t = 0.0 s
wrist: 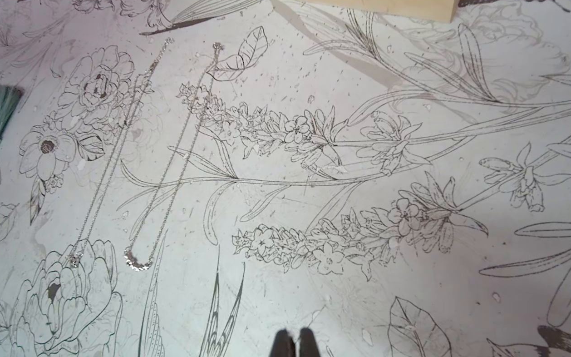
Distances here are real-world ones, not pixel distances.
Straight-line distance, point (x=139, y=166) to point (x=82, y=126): 104 mm.
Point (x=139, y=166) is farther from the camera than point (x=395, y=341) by 111 mm.
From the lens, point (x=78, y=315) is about 271 mm away.
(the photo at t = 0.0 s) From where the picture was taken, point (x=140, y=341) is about 243 mm away.
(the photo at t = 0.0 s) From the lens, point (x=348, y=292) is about 199 mm away.
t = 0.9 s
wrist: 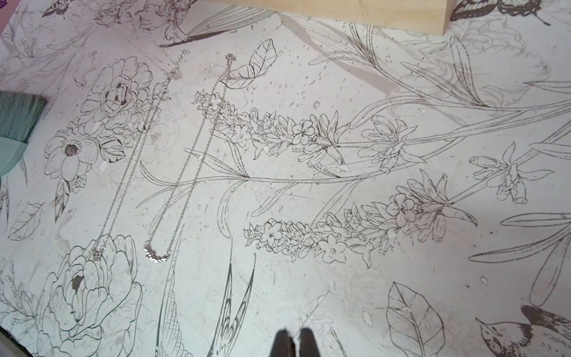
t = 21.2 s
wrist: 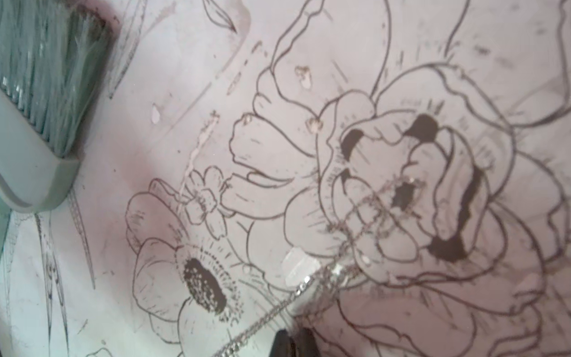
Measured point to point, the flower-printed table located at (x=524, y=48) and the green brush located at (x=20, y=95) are 209 mm apart.
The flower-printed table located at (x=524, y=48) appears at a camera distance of 66 mm.
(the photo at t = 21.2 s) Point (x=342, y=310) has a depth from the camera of 92 mm.
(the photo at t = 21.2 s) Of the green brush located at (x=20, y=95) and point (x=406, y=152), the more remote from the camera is the green brush located at (x=20, y=95).
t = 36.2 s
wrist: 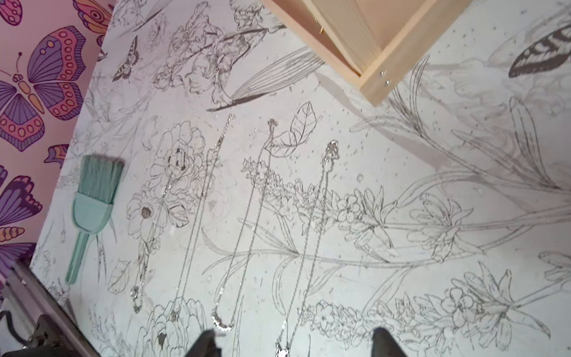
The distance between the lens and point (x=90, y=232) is 487 mm.
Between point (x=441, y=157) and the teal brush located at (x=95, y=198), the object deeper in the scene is the teal brush located at (x=95, y=198).
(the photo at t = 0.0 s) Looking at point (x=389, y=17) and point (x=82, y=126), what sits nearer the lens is point (x=389, y=17).
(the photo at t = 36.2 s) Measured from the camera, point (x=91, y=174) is 516 mm away.
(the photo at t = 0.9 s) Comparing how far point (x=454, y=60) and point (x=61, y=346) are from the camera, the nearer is point (x=454, y=60).
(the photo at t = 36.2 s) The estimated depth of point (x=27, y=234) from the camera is 664 mm.
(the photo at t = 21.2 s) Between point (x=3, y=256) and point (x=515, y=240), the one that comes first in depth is point (x=515, y=240).
